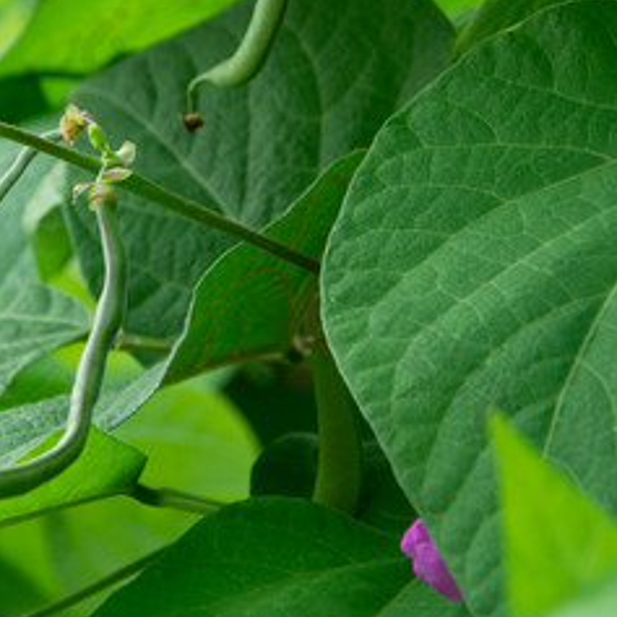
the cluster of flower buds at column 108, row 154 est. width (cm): 1.1
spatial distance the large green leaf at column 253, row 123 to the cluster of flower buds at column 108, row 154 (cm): 7.4
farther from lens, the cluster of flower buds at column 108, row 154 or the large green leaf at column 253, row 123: large green leaf
